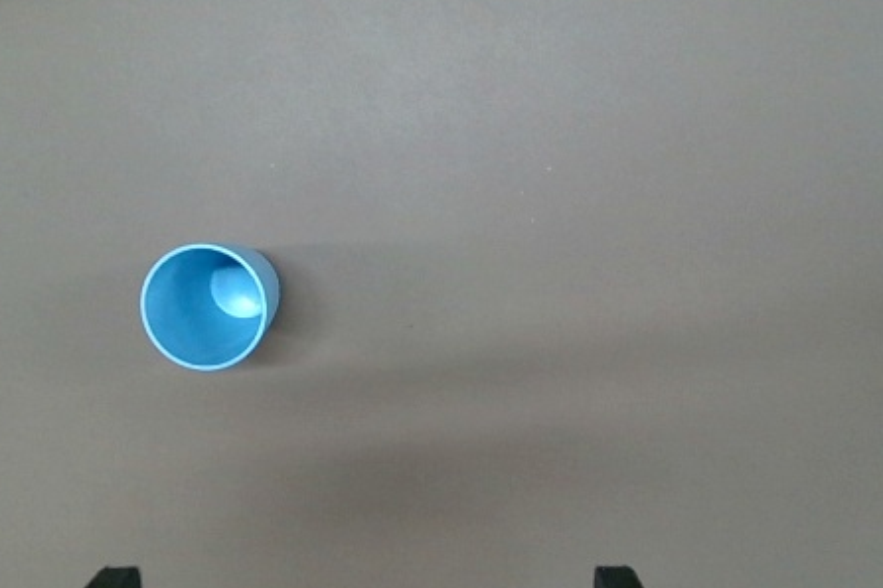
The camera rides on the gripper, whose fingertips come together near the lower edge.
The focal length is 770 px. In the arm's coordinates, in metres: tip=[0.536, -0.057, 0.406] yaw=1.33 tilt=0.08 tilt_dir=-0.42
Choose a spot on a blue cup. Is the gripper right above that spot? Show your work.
Blue cup: at (208, 296)
Spot straight below the gripper: (413, 286)
Error right in the image ≈ -0.152 m
Error up in the image ≈ -0.004 m
Image right, in the arm's axes = (cos(yaw), sin(yaw)) = (cos(1.33), sin(1.33)) = (0.238, 0.971)
Image up, in the arm's axes = (-sin(yaw), cos(yaw)) = (-0.971, 0.238)
Move = error right × image right + error up × image up = -0.152 × (0.238, 0.971) + (-0.004) × (-0.971, 0.238) = (-0.032, -0.149) m
New position = tip + move = (0.536, -0.057) + (-0.032, -0.149) = (0.504, -0.206) m
Distance to move = √((-0.032)² + (-0.149)²) = 0.152 m
Lined up (within 0.02 m)? 0.152 ≥ 0.02, so no
